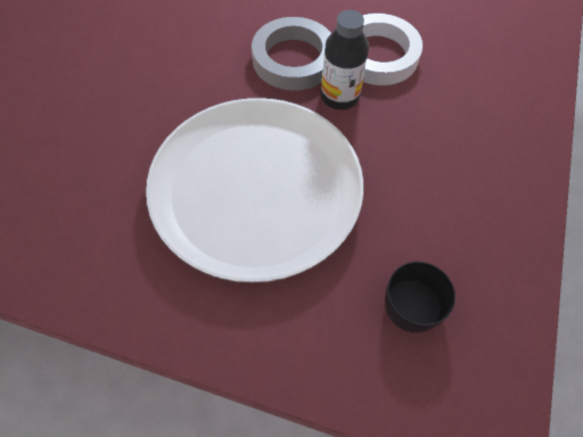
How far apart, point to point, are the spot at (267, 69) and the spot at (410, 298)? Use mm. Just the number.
337
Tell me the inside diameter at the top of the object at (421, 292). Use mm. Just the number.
63
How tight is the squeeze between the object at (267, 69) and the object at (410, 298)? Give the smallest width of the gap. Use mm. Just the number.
282
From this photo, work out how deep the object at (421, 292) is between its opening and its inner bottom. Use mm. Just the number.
38
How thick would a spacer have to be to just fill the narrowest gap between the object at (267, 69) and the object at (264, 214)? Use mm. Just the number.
42
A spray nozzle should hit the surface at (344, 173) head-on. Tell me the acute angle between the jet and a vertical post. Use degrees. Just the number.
30
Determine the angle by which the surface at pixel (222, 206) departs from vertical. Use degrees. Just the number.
90
